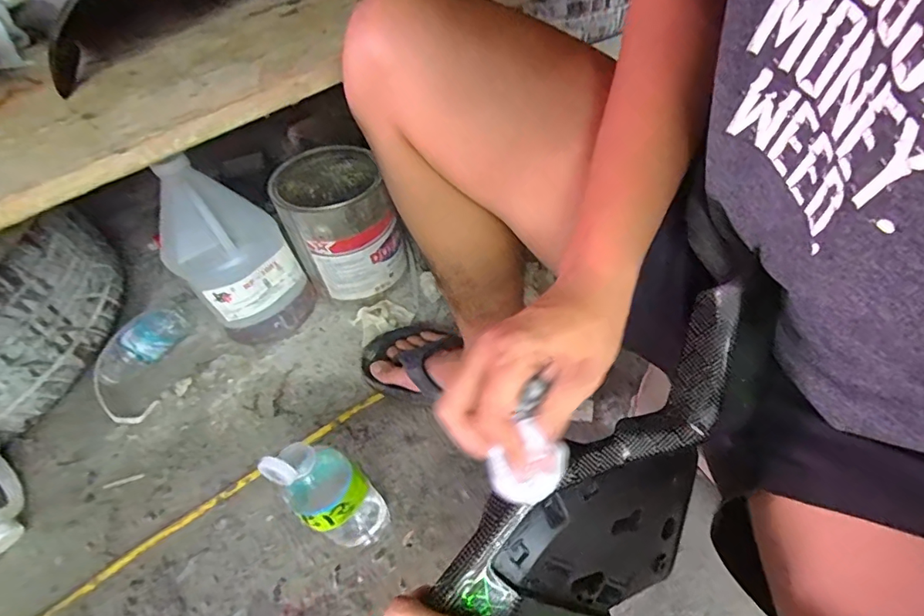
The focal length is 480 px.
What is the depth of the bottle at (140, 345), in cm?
73.4
